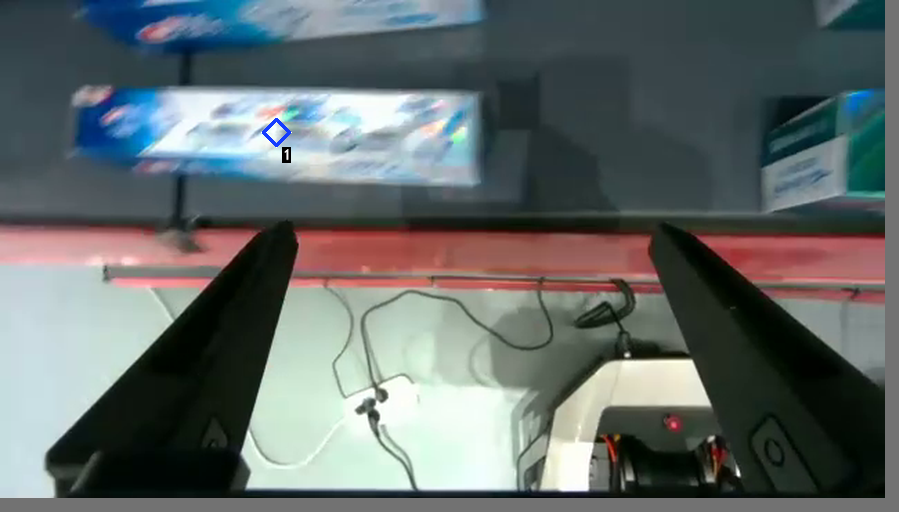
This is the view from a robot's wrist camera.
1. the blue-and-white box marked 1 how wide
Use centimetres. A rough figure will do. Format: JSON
{"result_cm": 5}
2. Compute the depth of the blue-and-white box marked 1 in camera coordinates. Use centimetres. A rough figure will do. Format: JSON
{"result_cm": 22}
